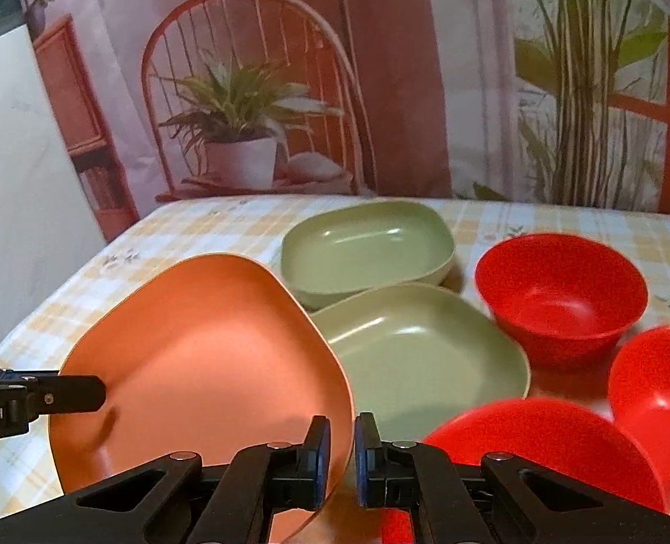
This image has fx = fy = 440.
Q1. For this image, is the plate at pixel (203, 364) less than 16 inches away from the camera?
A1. Yep.

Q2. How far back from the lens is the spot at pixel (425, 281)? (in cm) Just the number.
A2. 32.9

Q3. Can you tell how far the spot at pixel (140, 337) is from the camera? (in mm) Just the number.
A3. 205

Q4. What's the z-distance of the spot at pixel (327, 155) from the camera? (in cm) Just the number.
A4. 65.7

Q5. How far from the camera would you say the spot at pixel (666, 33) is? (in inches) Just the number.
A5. 13.5

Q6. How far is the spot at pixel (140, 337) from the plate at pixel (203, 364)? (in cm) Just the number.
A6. 3.7

